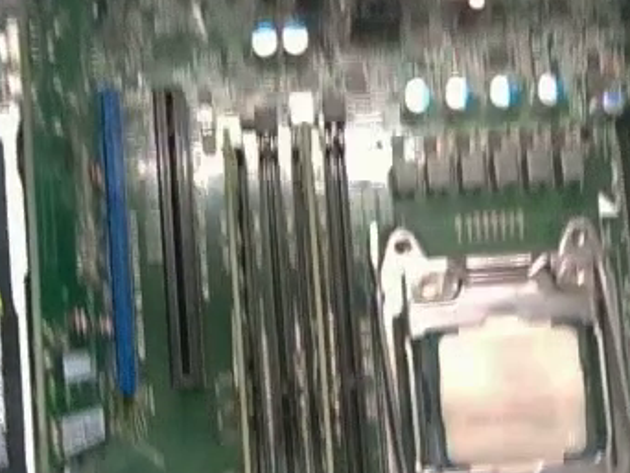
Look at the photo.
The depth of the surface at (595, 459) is 21.2 centimetres.
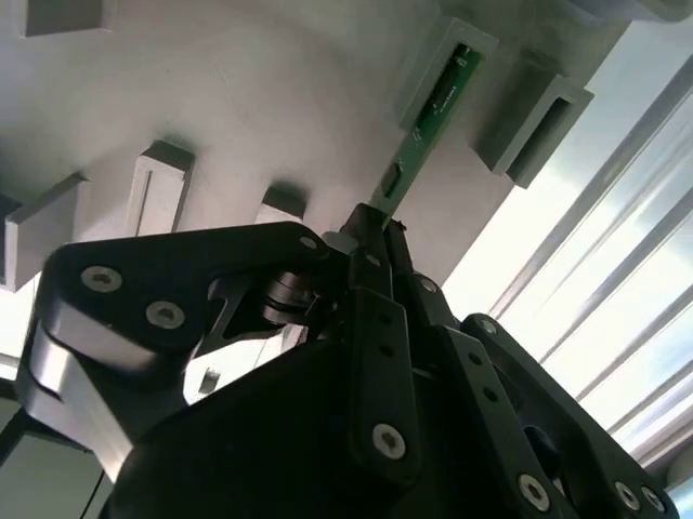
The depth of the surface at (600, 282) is 20.5 centimetres.
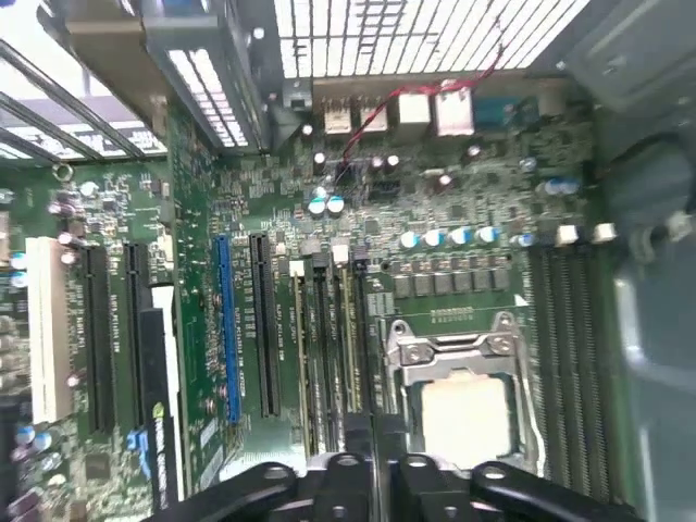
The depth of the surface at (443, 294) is 22.2 centimetres.
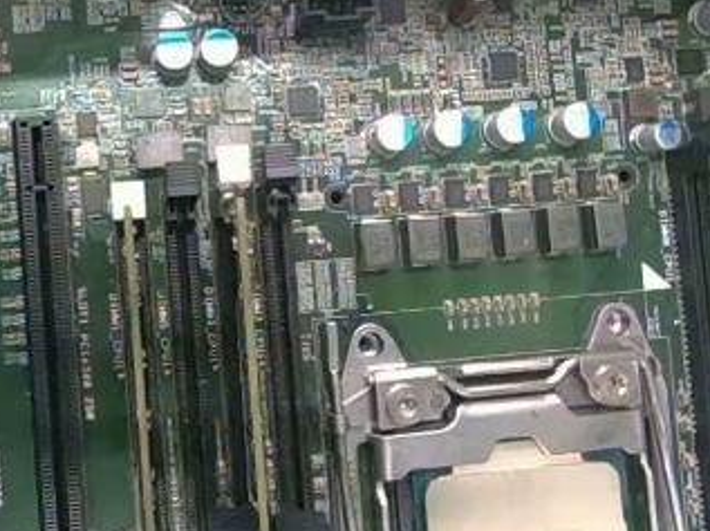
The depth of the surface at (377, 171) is 19.7 centimetres.
